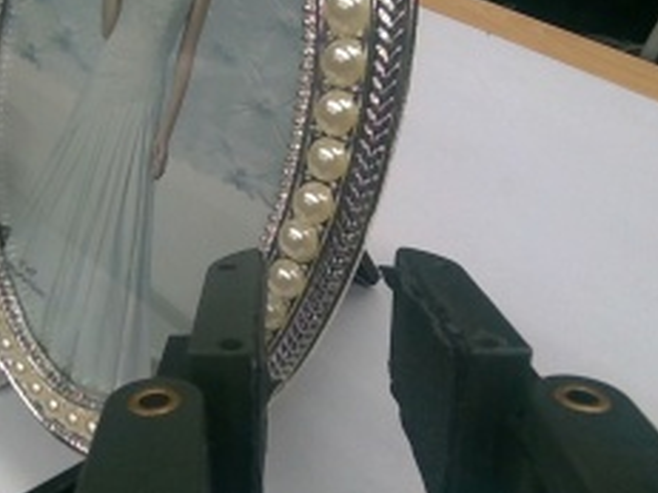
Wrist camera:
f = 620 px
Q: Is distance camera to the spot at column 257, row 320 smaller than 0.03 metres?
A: no
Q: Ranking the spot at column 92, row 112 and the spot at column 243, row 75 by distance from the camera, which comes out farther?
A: the spot at column 92, row 112
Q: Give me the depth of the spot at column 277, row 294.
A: approx. 0.095 metres
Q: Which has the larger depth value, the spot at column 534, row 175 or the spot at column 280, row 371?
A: the spot at column 534, row 175
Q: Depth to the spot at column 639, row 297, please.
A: approx. 0.253 metres
